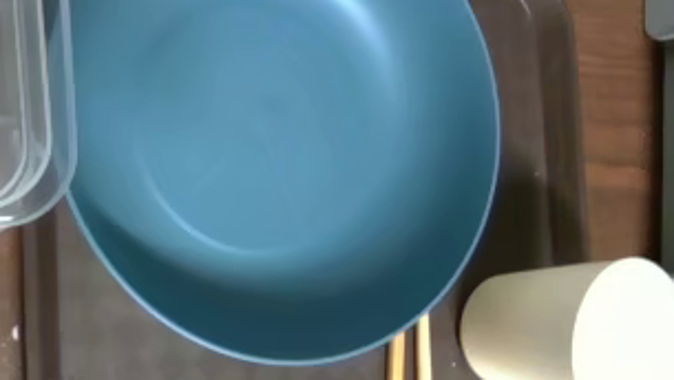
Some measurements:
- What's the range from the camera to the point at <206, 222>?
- Seen from the camera, the point at <206, 222> lies at a depth of 12.2 in.
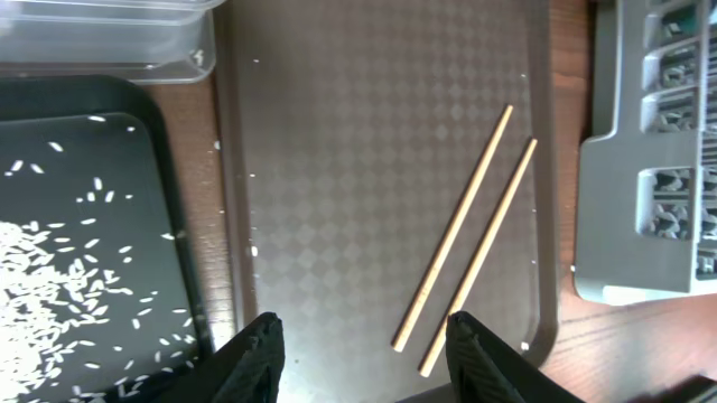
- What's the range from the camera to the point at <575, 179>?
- Seen from the camera, the point at <575, 179> lies at a depth of 15.1 in.
